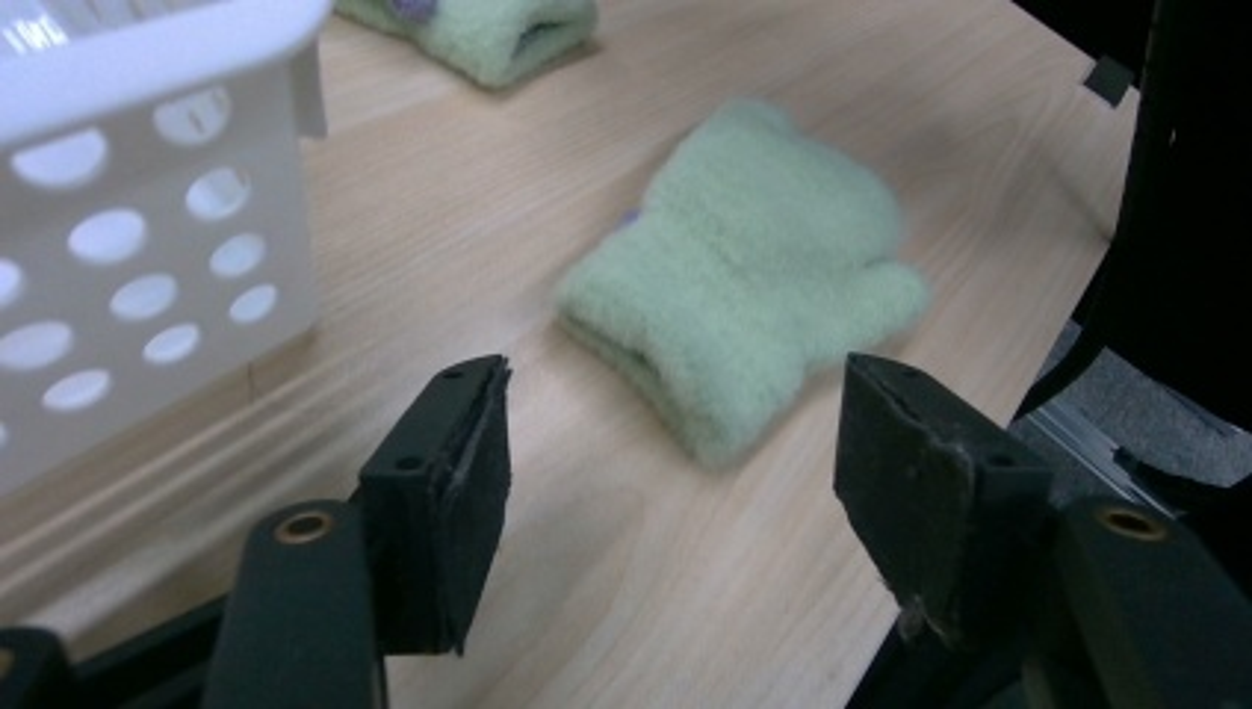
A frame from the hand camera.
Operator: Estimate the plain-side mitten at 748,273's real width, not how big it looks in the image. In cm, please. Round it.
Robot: 7 centimeters
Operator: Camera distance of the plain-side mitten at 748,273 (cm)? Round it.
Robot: 17 centimeters
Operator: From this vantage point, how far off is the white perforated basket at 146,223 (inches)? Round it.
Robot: 3 inches
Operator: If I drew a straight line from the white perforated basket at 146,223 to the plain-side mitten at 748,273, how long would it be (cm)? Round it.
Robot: 13 centimeters
